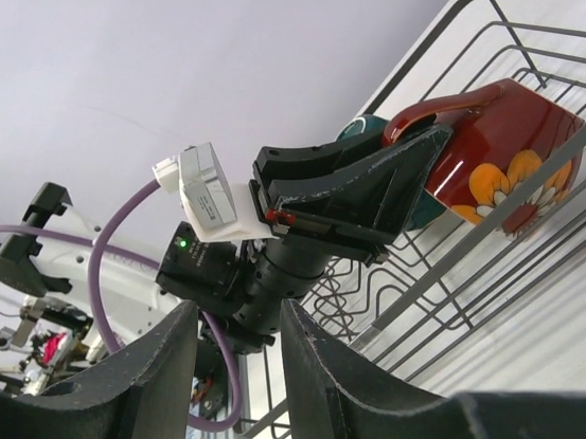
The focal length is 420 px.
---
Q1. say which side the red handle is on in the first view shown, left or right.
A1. right

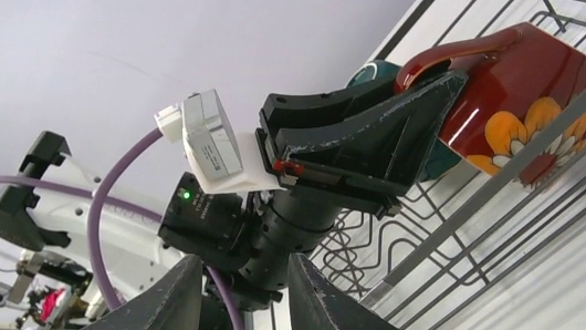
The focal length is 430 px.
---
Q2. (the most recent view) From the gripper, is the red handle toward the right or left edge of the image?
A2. right

